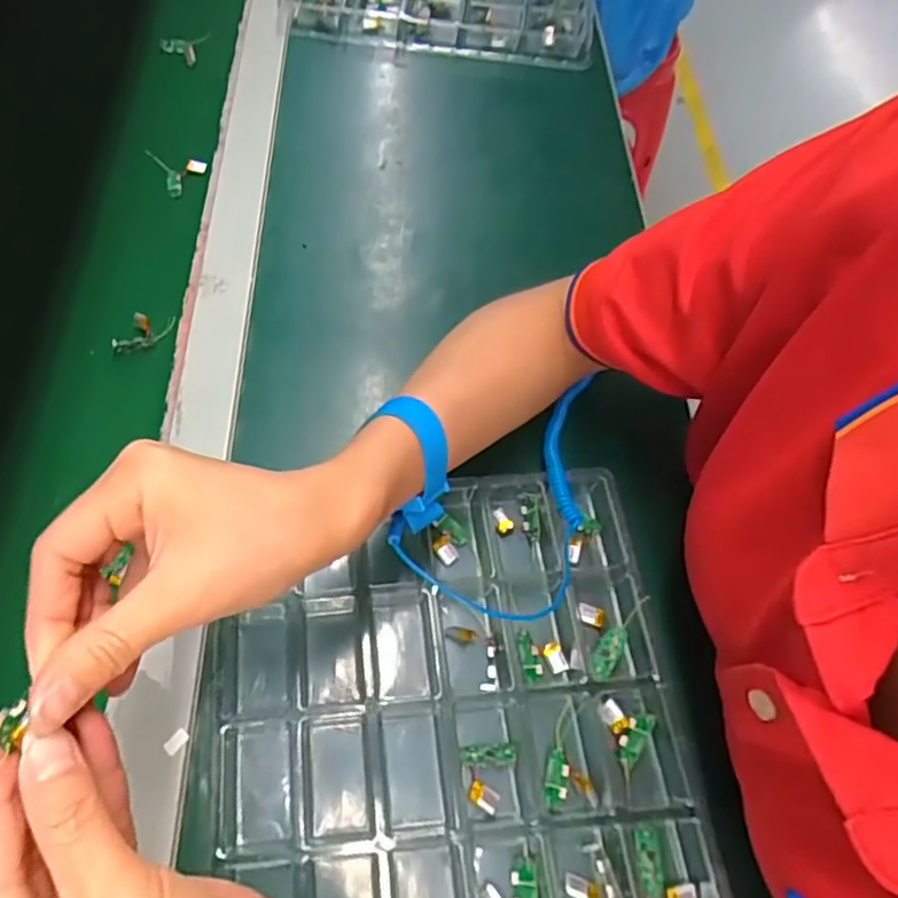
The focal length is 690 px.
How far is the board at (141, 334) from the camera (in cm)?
49.3
